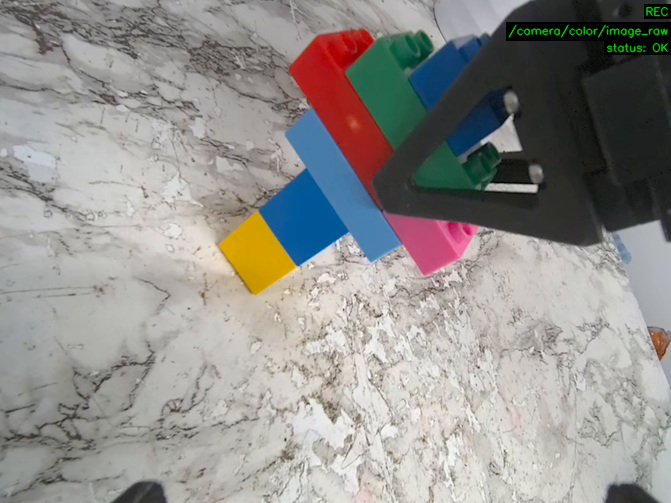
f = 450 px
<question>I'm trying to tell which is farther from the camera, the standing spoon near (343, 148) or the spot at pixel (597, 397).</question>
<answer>The spot at pixel (597, 397)</answer>
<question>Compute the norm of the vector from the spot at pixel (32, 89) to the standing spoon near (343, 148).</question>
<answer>Roughly 15 centimeters</answer>
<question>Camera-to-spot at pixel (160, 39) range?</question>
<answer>Roughly 27 centimeters</answer>
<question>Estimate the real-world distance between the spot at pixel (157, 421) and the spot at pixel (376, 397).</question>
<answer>Roughly 13 centimeters</answer>
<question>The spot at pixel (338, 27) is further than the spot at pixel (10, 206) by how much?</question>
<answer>Roughly 19 centimeters</answer>
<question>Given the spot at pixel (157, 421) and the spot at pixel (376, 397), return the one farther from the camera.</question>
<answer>The spot at pixel (376, 397)</answer>
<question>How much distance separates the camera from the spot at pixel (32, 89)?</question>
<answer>Roughly 22 centimeters</answer>
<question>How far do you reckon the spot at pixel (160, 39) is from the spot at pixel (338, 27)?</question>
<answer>Roughly 17 centimeters</answer>
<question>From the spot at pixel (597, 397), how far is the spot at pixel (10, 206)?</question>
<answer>Roughly 50 centimeters</answer>
